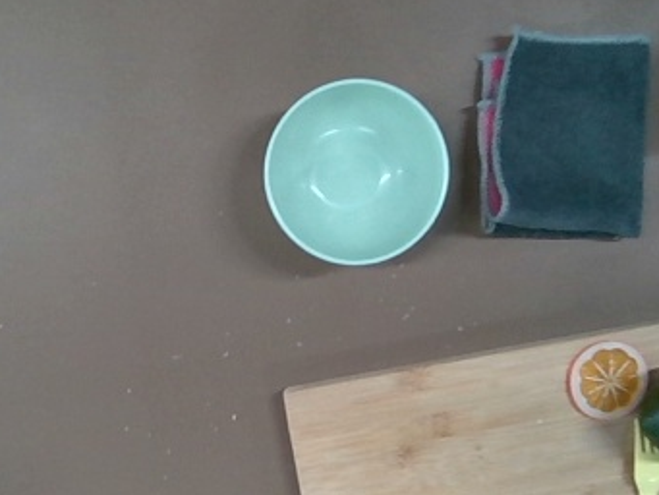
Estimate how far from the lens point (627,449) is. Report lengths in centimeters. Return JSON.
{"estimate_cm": 56.4}

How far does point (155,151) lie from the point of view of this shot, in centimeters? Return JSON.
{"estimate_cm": 53.4}

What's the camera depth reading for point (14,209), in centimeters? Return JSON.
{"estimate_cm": 52.6}

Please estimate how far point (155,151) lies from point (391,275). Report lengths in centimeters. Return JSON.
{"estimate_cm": 19.3}

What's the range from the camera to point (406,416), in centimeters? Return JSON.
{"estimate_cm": 54.8}

